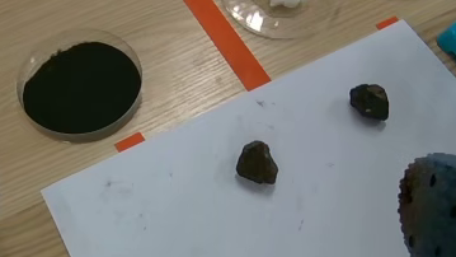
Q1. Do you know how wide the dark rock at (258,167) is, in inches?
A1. 0.9 inches.

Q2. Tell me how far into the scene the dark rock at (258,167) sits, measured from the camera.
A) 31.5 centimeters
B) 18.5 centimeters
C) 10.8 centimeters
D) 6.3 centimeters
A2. A

